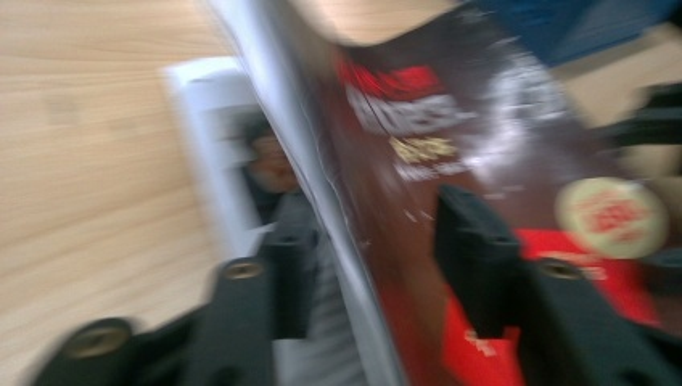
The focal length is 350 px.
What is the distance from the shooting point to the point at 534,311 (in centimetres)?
6.1

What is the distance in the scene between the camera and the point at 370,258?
0.115 meters

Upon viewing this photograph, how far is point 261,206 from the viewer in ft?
0.512

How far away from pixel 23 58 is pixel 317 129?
0.155 meters

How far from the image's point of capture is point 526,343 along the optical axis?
0.065m

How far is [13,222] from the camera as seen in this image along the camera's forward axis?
12.4 cm

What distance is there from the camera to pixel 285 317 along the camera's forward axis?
7.6 centimetres

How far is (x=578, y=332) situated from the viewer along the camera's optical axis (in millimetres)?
51

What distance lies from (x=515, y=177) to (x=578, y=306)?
0.144m

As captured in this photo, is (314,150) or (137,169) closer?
(314,150)

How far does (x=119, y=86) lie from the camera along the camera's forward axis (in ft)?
0.569

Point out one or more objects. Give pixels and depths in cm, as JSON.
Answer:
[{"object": "magazine", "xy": [451, 145], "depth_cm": 18.9}]

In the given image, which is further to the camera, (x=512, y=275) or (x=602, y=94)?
(x=602, y=94)

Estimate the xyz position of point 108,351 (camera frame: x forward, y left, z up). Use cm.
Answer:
(5.5, 3.7, -2.5)

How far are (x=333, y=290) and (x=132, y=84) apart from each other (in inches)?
5.70

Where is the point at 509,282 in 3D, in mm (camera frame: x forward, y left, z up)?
(70, -34, -18)

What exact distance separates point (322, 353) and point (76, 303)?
0.084 m

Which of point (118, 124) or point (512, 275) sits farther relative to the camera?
point (118, 124)
